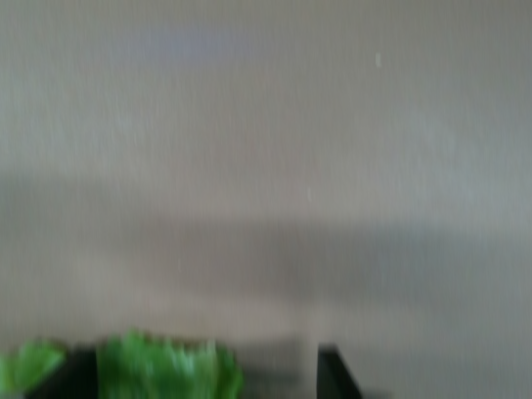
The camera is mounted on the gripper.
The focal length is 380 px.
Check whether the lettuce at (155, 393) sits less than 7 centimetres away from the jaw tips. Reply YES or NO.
YES.

